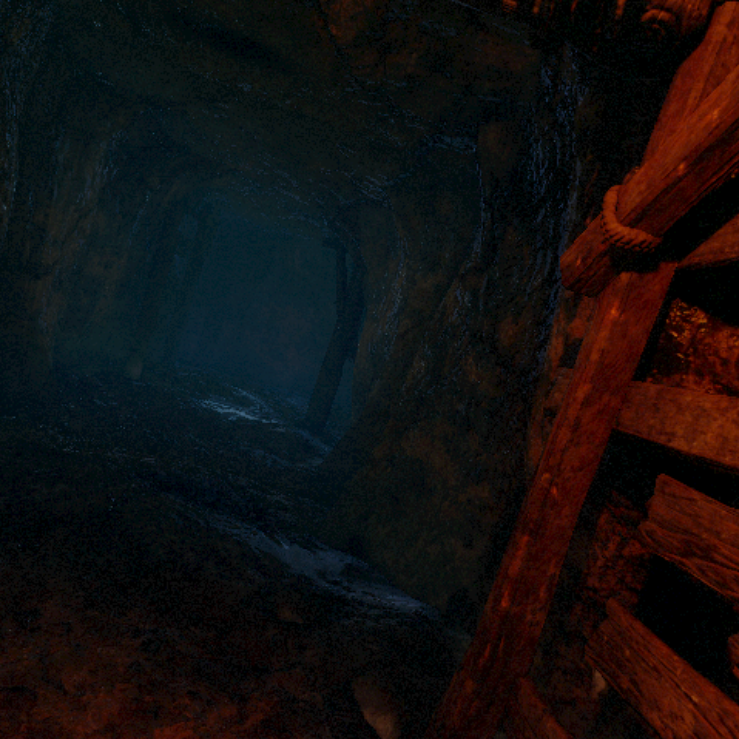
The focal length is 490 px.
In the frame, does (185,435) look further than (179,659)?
Yes

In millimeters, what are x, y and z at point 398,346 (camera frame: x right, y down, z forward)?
(379, -302, 6972)

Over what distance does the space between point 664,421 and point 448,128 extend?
4.20 m

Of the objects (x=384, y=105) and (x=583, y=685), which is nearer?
(x=583, y=685)

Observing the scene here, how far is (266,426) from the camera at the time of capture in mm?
9243

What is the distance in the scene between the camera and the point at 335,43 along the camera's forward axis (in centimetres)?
419

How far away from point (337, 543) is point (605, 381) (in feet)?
13.1

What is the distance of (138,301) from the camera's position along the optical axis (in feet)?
38.0

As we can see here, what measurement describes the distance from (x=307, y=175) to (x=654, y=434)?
295 inches

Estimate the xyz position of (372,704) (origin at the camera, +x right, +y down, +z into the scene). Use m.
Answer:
(0.01, 2.10, 2.98)

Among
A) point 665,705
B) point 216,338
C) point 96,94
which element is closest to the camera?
point 665,705

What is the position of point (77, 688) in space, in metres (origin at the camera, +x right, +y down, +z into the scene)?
(-1.52, 1.66, 2.35)

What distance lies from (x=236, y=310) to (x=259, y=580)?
40.6ft

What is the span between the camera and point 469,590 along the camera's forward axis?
160 inches

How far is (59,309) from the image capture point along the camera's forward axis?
7.83 meters

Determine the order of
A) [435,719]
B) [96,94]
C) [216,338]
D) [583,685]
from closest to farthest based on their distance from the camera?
[435,719]
[583,685]
[96,94]
[216,338]

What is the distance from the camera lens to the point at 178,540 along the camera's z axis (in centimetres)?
409

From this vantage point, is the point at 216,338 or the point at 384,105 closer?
the point at 384,105

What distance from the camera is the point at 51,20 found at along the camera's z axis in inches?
206

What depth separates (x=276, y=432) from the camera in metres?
9.05

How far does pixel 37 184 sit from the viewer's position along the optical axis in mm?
5902

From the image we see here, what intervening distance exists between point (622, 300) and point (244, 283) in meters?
14.4

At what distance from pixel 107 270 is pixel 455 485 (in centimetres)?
768
